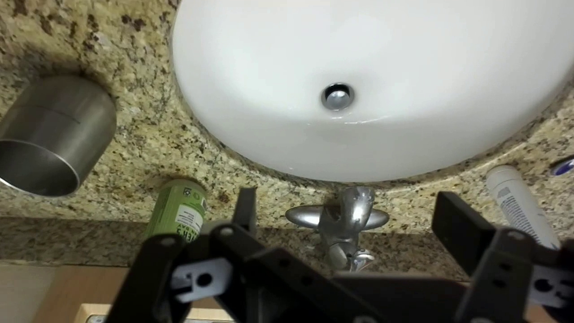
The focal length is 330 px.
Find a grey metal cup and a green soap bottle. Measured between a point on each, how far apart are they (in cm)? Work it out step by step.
Grey metal cup: pixel (58, 121), depth ≈ 29.1 cm
Green soap bottle: pixel (184, 208), depth ≈ 43.2 cm
Offset across the image ≈ 11.8 cm
Depth offset = 43.2 − 29.1 = 14.1 cm
Total distance = √(offset across the image² + depth offset²) = √(11.8² + 14.1²) = 18.4 cm
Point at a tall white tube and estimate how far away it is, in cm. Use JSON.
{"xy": [520, 207], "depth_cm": 39.0}
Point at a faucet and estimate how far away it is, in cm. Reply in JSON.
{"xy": [354, 211], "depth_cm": 38.6}
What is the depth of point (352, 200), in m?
0.382
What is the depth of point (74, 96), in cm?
31.5
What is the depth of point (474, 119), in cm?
40.8
